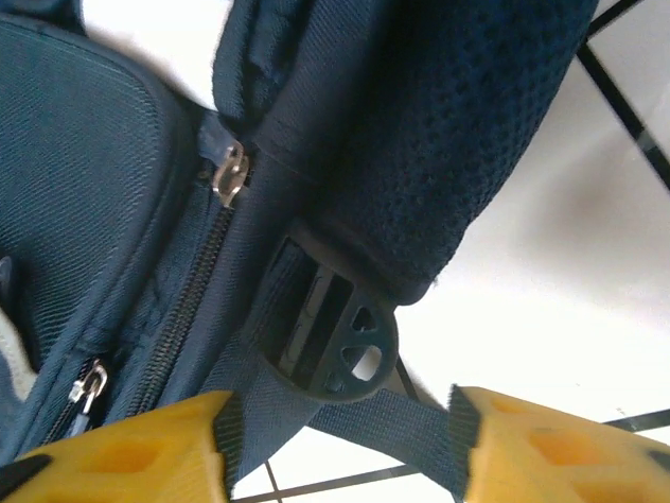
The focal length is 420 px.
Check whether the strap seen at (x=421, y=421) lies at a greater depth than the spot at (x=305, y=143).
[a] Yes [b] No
[a] Yes
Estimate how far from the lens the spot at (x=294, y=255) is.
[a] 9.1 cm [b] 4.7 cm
[a] 9.1 cm
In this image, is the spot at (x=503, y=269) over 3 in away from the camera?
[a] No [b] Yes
[b] Yes
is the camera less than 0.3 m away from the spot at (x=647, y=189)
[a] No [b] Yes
[b] Yes
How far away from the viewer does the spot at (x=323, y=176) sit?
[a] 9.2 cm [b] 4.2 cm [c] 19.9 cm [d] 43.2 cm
[a] 9.2 cm
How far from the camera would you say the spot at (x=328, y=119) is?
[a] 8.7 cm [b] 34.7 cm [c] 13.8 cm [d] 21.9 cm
[a] 8.7 cm
